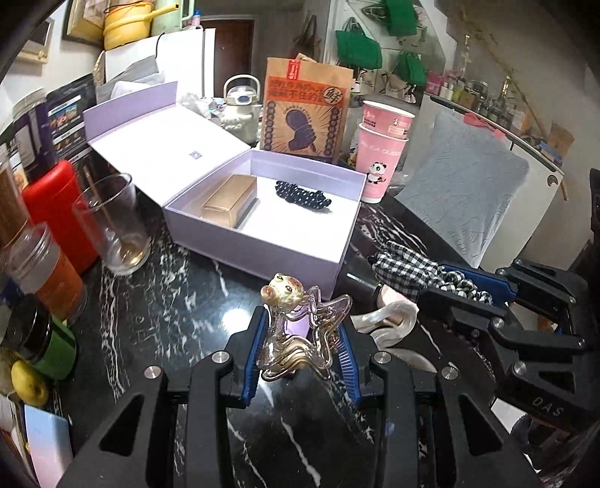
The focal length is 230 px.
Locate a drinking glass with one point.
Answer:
(113,222)

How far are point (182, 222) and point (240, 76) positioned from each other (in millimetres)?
454

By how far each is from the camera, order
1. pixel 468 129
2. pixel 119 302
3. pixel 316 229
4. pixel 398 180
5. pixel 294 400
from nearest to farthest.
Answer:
1. pixel 294 400
2. pixel 119 302
3. pixel 316 229
4. pixel 468 129
5. pixel 398 180

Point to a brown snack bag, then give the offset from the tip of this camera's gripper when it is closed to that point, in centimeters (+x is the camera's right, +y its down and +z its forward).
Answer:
[304, 113], offset (0.9, -28.6, 22.6)

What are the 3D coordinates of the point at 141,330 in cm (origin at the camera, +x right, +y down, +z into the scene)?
(-16.8, 8.1, 19.3)

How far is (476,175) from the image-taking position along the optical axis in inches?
24.74

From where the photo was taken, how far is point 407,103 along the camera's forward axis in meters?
1.70

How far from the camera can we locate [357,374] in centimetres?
7.3

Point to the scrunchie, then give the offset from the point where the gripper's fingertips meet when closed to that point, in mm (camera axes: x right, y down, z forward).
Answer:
(409, 270), offset (66, -25, -5)

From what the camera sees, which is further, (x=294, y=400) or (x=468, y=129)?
(x=468, y=129)

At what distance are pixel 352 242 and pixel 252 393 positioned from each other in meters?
0.27

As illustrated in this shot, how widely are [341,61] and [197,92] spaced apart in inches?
54.13

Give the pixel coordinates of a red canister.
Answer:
[56,210]

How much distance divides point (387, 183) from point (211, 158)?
303mm

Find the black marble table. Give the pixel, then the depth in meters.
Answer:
(169, 312), 0.215 meters

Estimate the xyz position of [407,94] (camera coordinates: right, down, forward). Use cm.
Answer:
(118.8, -174.1, 186.7)

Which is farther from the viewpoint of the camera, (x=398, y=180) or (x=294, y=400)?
(x=398, y=180)

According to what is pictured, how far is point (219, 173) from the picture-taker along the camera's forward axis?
0.33 meters

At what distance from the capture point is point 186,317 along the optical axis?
21.4cm

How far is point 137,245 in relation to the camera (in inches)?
9.18

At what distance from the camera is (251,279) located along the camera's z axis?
10.22 inches

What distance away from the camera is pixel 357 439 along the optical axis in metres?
0.14
